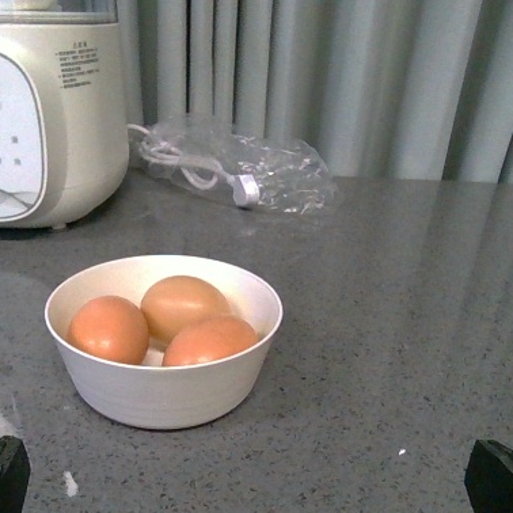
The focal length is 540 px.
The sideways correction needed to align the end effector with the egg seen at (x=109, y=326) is 2.0 in to the left.
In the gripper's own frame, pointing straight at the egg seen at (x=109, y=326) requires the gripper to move down.
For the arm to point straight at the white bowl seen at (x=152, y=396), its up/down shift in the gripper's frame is 2.9 in down.
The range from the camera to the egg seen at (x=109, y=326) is 10.6 in.
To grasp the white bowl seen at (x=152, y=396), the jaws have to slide left.
